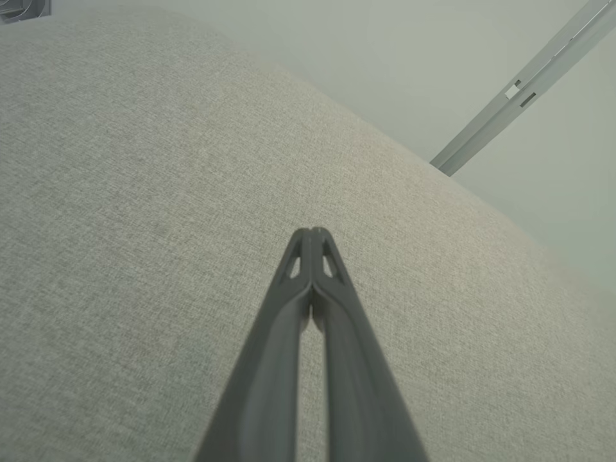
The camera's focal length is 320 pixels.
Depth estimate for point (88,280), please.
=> Approximately 14.4 centimetres.
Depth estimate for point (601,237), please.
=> Approximately 83.6 centimetres.
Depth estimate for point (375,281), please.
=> Approximately 22.9 centimetres.
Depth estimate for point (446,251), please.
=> Approximately 29.8 centimetres.
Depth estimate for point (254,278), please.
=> Approximately 18.5 centimetres.
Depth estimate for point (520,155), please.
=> Approximately 73.1 centimetres.
